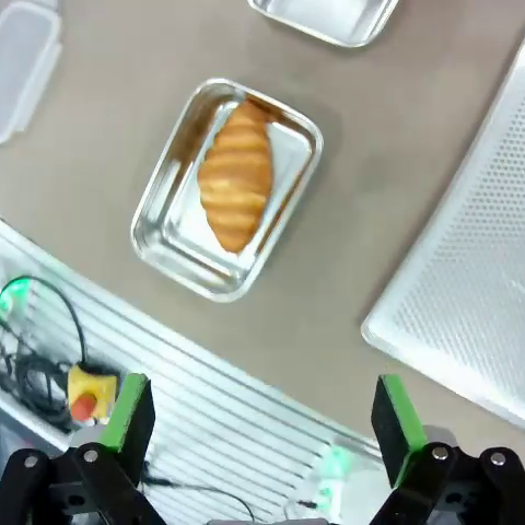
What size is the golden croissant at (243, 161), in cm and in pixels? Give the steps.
True span ≈ 12.5 cm
Opposite edges: (214, 232), (264, 113)
Span in the image = √((264 − 214)² + (232 − 113)²) = 129 px
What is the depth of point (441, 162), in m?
0.36
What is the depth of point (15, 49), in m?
0.39
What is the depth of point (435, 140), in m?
0.35
